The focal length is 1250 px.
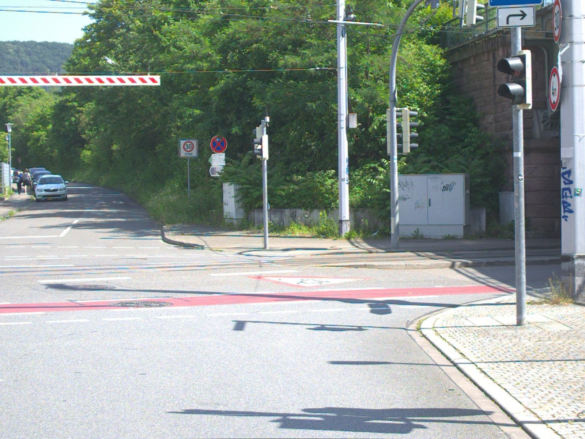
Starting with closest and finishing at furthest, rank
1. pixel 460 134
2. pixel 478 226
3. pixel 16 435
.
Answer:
1. pixel 16 435
2. pixel 478 226
3. pixel 460 134

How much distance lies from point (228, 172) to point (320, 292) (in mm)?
20234

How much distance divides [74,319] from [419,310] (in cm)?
471

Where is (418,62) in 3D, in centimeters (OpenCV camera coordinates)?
(363, -450, 3610)

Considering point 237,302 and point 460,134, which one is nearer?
point 237,302

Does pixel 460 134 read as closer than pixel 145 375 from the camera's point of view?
No

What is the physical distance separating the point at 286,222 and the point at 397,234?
3670mm

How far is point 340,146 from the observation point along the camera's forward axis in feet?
124

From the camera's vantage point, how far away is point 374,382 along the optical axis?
409 inches

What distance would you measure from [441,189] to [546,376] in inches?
947

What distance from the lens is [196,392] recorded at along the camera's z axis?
969 centimetres

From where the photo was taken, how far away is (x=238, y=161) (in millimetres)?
42069

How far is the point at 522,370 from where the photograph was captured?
10.8 meters

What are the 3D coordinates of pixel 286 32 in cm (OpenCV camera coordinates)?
(-19, -554, 3734)

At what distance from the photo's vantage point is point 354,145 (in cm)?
3439

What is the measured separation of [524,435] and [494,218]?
26.5m

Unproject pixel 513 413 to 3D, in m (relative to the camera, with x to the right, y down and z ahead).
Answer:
(1.58, 1.38, 8.98)

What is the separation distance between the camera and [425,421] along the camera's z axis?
8603 millimetres

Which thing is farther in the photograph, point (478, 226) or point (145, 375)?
point (478, 226)

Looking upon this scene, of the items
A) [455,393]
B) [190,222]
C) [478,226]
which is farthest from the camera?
[190,222]

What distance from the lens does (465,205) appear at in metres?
34.0

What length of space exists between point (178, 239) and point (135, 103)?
2790cm

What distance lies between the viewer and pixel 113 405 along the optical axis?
9089 millimetres
